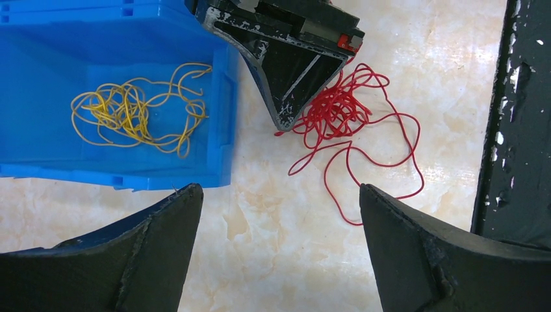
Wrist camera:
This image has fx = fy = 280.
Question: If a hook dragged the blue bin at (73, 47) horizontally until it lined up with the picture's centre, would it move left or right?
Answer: right

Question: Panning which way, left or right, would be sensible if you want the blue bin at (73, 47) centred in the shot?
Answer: left

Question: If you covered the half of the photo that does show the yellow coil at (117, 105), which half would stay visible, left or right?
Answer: right

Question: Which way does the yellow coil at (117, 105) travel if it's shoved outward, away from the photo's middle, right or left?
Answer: left

